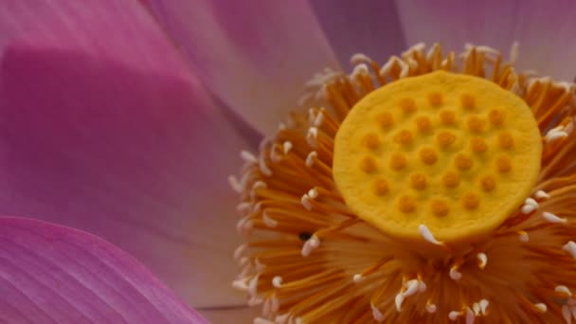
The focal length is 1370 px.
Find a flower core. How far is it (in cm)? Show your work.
Pixel: (438, 156)
Edge pixels: (333, 166), (540, 147)
Span in the image = sqrt((540 - 333)^2 + (166 - 147)^2) = 208 px
True span: about 3.0 cm
Distance from the camera = focal length * true span / span in the image = 1370 * 3.0 / 208 = 19.8 cm
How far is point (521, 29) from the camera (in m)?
0.23
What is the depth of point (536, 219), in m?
0.20
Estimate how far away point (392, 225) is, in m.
0.19
